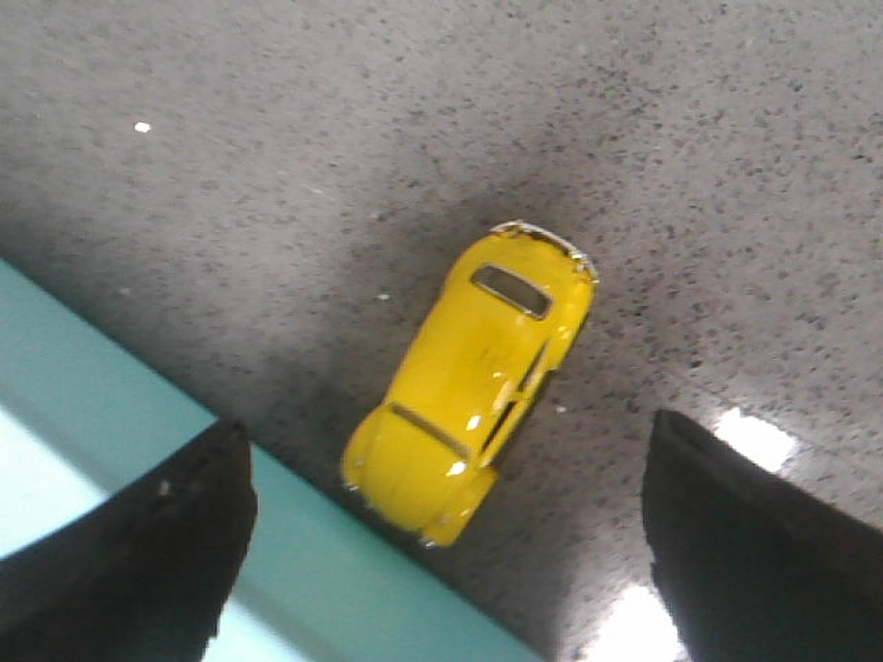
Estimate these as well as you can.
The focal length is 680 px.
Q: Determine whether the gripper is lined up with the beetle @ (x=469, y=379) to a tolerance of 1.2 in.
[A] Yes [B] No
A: [A] Yes
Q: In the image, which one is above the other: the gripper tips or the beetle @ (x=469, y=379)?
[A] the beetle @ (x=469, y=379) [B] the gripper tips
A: [A] the beetle @ (x=469, y=379)
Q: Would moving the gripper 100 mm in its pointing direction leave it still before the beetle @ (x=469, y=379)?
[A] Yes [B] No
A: [B] No
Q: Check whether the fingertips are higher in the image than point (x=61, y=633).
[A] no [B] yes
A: [B] yes
